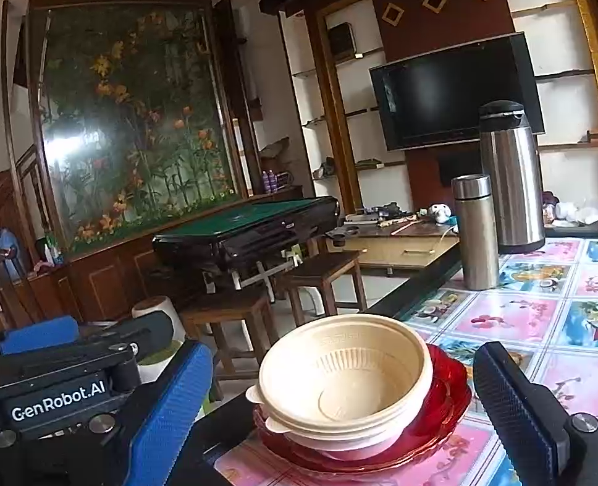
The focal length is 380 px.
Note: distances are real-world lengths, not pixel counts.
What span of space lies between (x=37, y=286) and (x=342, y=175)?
104.86 inches

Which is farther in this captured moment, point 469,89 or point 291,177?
point 291,177

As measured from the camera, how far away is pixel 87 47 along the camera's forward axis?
251.3cm

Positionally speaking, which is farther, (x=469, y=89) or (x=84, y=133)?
(x=84, y=133)

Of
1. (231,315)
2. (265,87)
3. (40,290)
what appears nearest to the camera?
(231,315)

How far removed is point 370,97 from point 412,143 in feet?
1.908

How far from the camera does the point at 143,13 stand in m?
2.823

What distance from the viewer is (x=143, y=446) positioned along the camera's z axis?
7.7cm

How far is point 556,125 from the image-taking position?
79.02 inches

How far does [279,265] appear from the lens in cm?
234.8

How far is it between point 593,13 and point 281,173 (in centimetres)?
315.1

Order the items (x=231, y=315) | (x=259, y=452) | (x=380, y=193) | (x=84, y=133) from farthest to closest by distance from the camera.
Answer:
(x=380, y=193) > (x=84, y=133) > (x=231, y=315) > (x=259, y=452)

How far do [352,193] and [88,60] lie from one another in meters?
2.613

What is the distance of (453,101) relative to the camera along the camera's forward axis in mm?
2385

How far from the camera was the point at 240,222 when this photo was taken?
2072 mm

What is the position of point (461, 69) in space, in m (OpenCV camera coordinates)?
(1.092, -1.199, 2.246)

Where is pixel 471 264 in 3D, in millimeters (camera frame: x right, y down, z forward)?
(283, 36, 580)

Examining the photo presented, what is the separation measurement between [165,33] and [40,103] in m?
1.355

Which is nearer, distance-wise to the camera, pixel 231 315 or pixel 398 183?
pixel 231 315

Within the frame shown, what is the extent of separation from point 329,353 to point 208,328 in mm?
1645

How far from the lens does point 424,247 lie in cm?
257.3

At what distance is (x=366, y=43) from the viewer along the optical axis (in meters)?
2.829

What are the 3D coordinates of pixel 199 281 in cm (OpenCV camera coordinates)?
(-66.7, 25.1, 247.2)
